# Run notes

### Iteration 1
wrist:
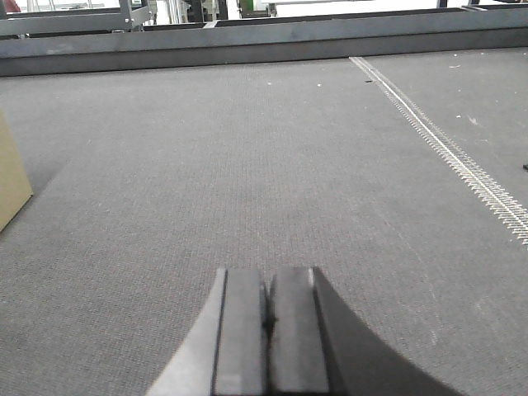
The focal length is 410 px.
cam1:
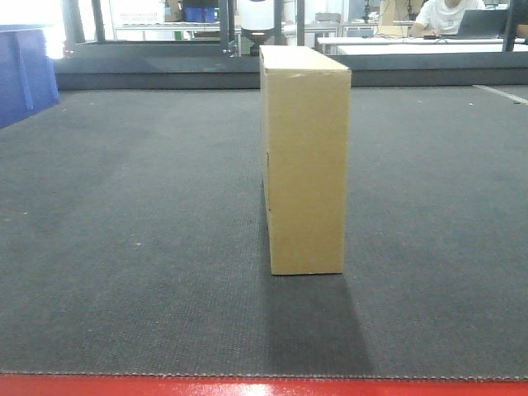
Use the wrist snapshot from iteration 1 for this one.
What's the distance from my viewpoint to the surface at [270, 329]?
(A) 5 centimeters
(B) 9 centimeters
B
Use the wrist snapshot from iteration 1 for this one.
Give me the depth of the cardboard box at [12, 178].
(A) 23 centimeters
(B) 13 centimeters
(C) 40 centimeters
C

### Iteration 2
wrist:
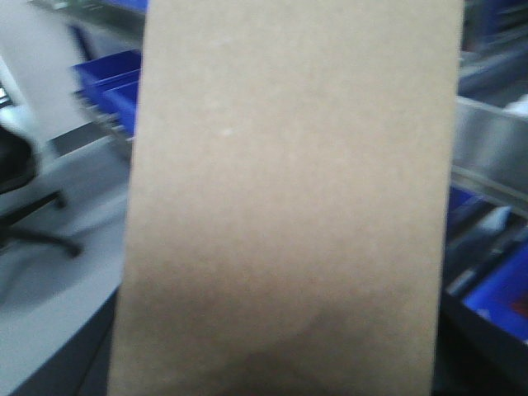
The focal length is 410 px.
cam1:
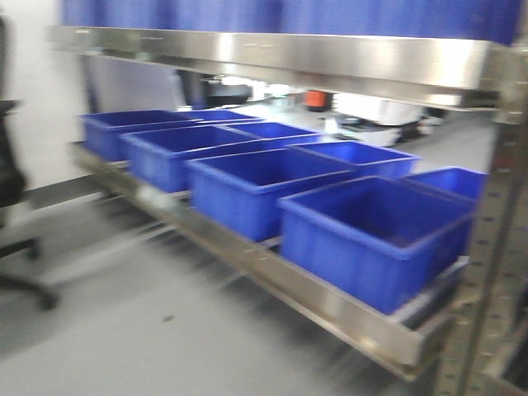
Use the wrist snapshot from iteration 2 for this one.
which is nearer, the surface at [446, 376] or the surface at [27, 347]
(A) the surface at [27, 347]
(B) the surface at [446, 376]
B
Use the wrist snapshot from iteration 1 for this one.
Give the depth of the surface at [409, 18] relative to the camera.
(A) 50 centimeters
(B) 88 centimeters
B
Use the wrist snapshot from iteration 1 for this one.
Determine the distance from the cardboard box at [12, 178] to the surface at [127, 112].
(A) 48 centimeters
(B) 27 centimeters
B
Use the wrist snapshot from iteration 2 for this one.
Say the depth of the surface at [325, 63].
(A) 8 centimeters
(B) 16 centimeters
A
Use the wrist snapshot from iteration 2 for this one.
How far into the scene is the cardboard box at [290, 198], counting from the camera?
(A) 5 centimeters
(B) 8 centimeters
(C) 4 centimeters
B
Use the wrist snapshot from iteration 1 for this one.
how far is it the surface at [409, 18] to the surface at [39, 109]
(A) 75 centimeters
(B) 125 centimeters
A
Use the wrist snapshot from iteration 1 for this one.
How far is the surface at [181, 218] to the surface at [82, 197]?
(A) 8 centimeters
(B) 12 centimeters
B
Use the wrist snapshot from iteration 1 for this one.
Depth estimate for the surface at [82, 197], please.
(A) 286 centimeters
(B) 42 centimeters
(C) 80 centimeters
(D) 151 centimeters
B
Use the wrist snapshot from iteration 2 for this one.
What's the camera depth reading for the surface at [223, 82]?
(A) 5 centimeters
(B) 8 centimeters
B
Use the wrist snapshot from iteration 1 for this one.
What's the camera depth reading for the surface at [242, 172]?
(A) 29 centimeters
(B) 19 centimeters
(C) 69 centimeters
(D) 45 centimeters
D
